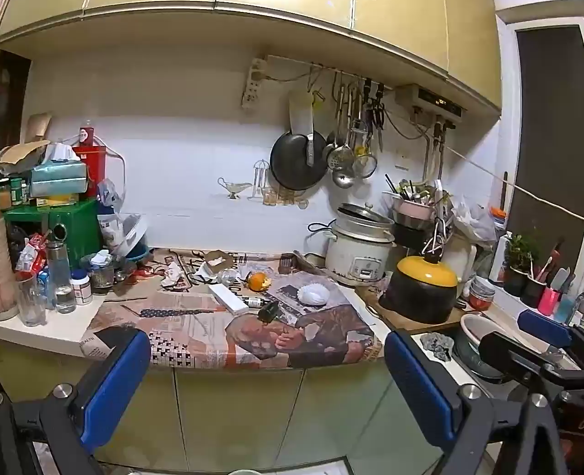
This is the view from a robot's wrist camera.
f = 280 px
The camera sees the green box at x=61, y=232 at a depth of 59cm.
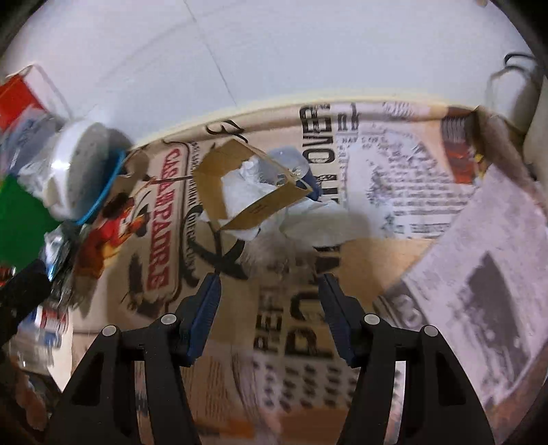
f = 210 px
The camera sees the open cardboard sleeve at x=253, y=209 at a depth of 15cm.
